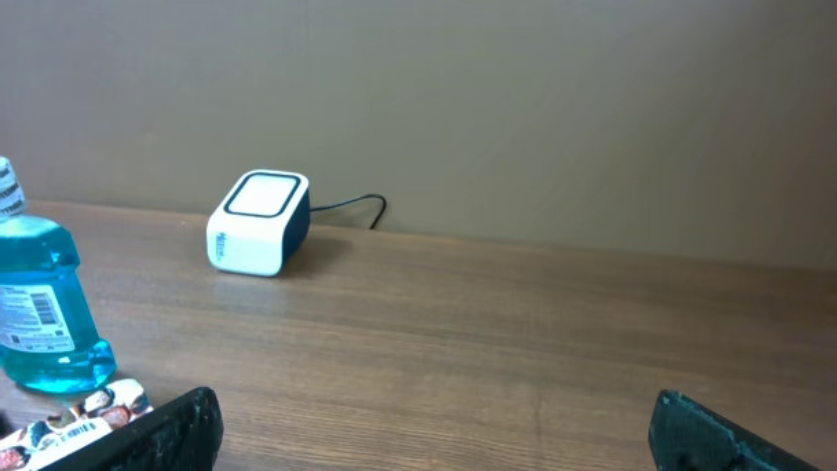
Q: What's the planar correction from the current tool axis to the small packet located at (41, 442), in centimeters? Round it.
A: 24 cm left, 15 cm down
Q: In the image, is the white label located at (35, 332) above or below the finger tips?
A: above
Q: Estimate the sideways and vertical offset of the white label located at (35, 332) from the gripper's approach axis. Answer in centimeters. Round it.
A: 28 cm left, 11 cm down
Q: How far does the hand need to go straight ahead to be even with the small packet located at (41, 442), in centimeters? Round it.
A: approx. 12 cm
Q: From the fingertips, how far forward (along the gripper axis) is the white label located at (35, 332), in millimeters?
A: approx. 181 mm
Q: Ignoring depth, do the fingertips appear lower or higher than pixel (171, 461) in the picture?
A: higher
